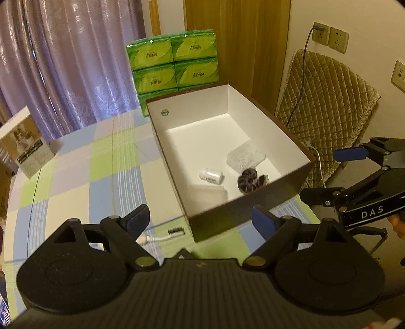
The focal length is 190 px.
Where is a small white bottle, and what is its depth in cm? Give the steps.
Pixel: (212, 175)
Edges: (198, 173), (222, 179)
Apparent size = √((222 - 198)² + (179 - 173)²) = 25 px
Physical size ≈ 5.3 cm
Distance from the camera = focal length · physical size / apparent size = 190 · 5.3 / 25 = 40.3 cm
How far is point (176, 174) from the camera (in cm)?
43.9
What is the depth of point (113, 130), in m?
0.573
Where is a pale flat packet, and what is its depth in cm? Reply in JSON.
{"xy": [208, 196], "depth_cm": 39.4}
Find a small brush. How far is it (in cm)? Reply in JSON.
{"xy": [176, 231], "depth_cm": 34.2}
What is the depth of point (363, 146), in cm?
18.7
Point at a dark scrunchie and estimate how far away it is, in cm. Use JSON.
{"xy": [249, 181], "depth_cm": 38.3}
